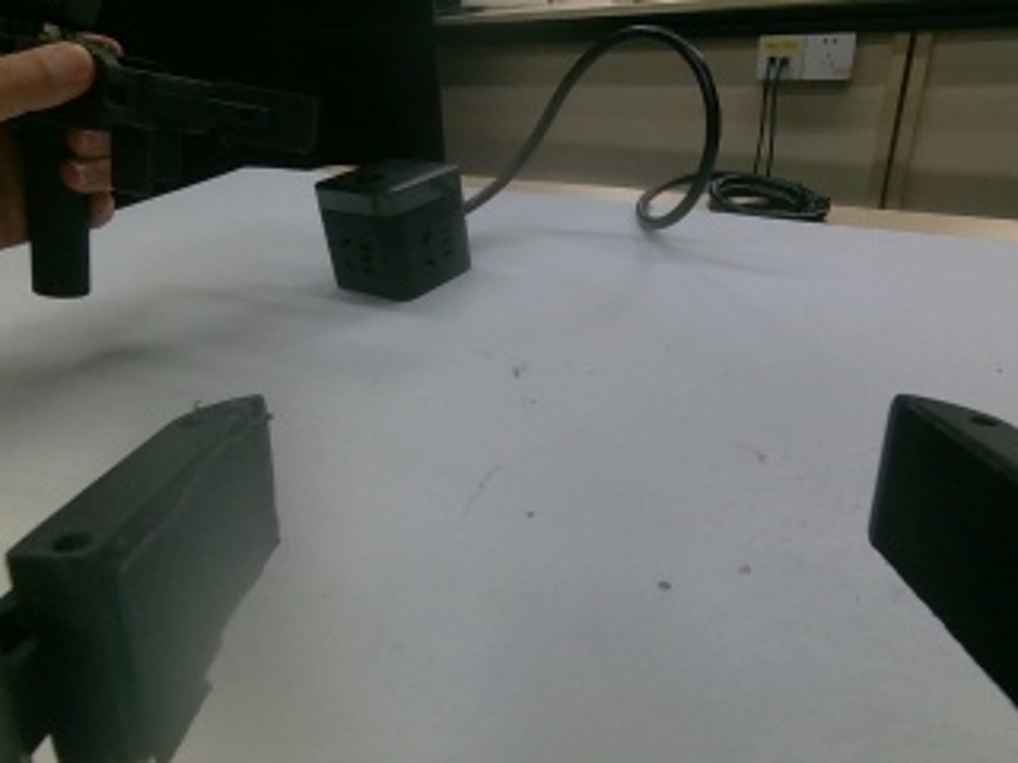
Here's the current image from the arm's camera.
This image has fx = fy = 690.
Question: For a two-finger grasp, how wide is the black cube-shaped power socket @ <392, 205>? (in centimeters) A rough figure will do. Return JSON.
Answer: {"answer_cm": 7}

